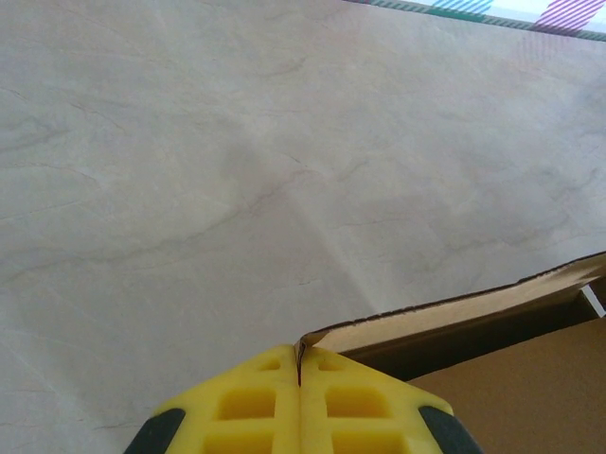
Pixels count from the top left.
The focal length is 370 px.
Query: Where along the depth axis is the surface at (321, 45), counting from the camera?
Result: 41.5 centimeters
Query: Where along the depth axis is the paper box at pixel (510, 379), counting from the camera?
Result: 12.8 centimeters
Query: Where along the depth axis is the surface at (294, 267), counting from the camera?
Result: 28.4 centimeters
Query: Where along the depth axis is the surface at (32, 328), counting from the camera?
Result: 22.8 centimeters
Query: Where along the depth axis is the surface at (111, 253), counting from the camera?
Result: 26.0 centimeters
